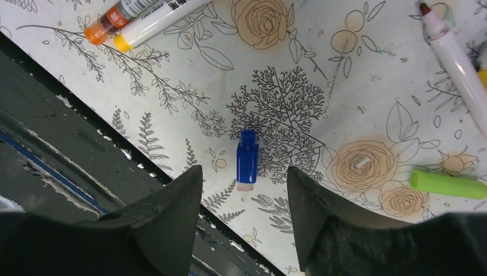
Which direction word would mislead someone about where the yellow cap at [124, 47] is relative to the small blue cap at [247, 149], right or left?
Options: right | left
right
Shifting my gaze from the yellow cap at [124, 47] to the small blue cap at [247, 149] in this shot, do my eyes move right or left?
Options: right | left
right
